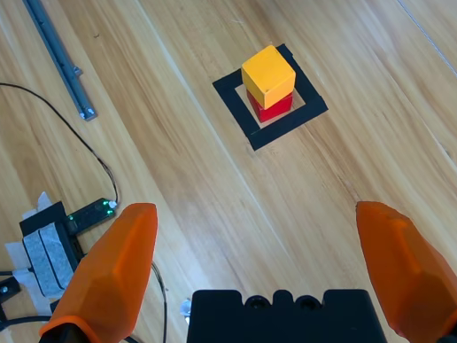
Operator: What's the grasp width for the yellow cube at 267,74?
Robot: 0.049 meters
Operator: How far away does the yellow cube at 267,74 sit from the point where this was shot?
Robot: 0.339 meters
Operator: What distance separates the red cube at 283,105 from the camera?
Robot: 0.394 meters
